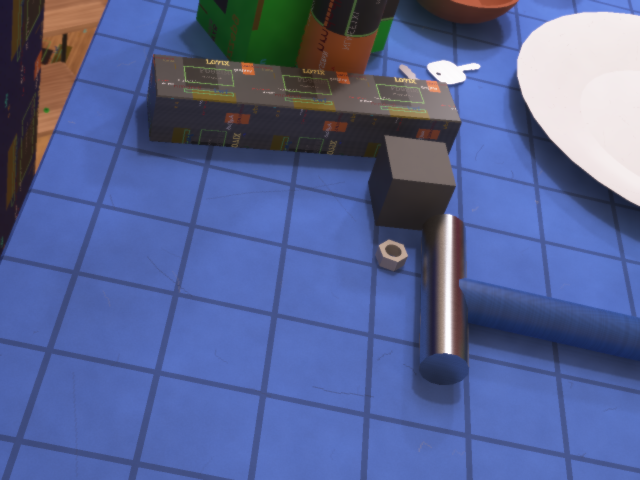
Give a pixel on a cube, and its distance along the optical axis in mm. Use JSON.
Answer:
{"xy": [410, 182], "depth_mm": 629}

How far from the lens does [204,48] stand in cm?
74.2

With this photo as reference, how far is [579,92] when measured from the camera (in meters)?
0.806

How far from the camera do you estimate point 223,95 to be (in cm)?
64.9

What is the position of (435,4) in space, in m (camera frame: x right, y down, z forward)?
(0.089, -0.182, 0.813)

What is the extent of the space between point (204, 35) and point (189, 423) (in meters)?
0.334

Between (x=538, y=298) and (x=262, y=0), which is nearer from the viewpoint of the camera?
(x=538, y=298)

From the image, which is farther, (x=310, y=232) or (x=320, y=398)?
(x=310, y=232)

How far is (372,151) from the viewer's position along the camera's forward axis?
69.4 centimetres

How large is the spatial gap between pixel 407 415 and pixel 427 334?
0.151ft

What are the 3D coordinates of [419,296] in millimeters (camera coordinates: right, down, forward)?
(58, 33, 618)

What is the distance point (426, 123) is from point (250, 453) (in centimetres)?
26.8

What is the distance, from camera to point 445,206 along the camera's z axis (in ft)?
2.118

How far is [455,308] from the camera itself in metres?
0.580

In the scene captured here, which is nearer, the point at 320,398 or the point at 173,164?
the point at 320,398

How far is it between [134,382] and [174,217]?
123mm

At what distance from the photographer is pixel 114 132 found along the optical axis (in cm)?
65.8

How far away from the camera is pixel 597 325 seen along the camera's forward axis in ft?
1.971

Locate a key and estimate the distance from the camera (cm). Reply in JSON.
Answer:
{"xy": [449, 72], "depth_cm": 78.7}
